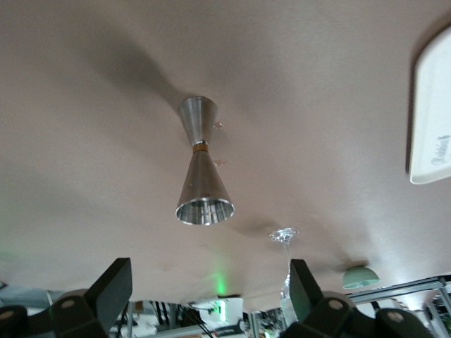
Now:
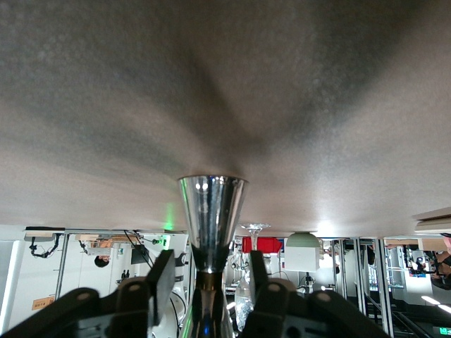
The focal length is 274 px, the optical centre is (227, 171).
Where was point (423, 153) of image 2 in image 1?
[267, 35]
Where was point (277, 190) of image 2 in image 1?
[239, 114]
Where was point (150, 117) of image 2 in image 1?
[146, 38]
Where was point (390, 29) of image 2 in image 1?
out of view
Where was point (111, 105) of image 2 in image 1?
[133, 33]
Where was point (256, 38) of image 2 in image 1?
out of view
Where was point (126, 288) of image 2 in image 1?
on the gripper
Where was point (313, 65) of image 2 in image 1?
out of view
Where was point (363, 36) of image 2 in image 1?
out of view
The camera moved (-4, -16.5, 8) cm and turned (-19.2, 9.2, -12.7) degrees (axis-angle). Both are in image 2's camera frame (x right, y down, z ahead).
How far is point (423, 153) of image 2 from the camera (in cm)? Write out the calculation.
Same point in image 1: (267, 35)
Lens distortion: small
Without the rotation = (267, 35) rotated by (19.2, -9.2, 12.7) degrees = (275, -91)
Parallax in y = -91 − 153 = -244 px
Pixels from centre = -91 − 171 = -262 px
Depth = (focal length × move down − pixels from centre × move ahead) / parallax = (274 × (-16.5) − (-262) × 8) / (-244) = (-4521 − (-2096)) / (-244) = -2425 / (-244) = 9.9 cm
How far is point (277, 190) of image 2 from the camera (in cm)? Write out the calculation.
Same point in image 1: (239, 114)
Lens distortion: small
Without the rotation = (239, 114) rotated by (19.2, -9.2, 12.7) degrees = (219, 7)
Parallax in y = 7 − 190 = -183 px
Pixels from centre = 7 − 171 = -164 px
Depth = (focal length × move down − pixels from centre × move ahead) / parallax = (274 × (-16.5) − (-164) × 8) / (-183) = (-4521 − (-1312)) / (-183) = -3209 / (-183) = 17.5 cm
